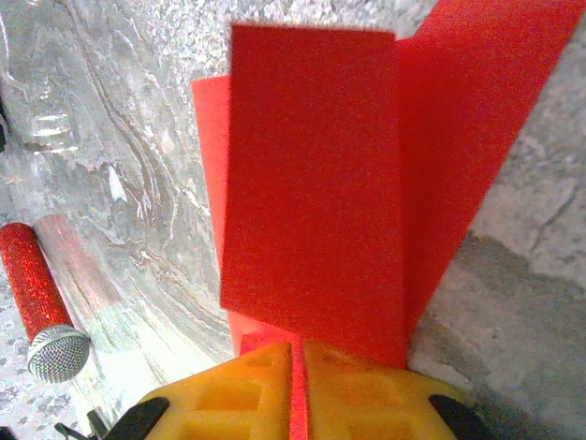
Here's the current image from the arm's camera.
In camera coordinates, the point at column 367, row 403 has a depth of 6.5 cm.
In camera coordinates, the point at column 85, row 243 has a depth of 26.2 cm.
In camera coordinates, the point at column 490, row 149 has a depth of 5.0 cm.
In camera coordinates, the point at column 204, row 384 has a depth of 6.9 cm.
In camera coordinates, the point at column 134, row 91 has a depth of 13.4 cm.
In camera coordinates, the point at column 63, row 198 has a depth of 27.9 cm.
